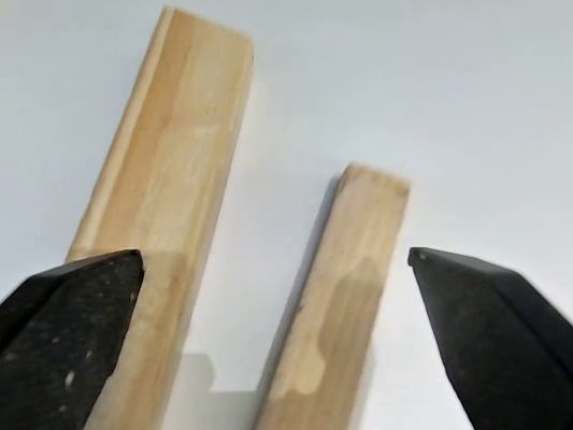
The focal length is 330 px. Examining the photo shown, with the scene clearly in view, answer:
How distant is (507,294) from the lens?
6.2cm

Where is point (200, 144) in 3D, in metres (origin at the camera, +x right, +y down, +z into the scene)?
(-0.032, -0.026, 0.122)

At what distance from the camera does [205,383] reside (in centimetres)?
11.5

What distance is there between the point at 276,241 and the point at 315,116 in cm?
6.3

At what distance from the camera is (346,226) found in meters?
0.123

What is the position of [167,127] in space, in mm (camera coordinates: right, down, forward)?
(-44, -32, 123)

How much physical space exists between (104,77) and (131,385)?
13.1 centimetres

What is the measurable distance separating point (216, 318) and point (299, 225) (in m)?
0.051

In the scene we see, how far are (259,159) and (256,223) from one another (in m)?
0.030

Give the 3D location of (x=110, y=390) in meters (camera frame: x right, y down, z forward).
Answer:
(-0.050, 0.050, 0.089)

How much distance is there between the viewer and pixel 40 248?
0.125 metres

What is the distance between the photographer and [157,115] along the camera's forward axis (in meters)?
0.124

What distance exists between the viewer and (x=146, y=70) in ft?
0.430

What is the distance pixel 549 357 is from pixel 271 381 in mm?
89

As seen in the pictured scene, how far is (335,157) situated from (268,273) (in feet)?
0.203

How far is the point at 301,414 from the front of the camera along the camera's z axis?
9.9cm

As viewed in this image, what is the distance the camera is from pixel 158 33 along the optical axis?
0.137 meters

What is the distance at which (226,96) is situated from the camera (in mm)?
130
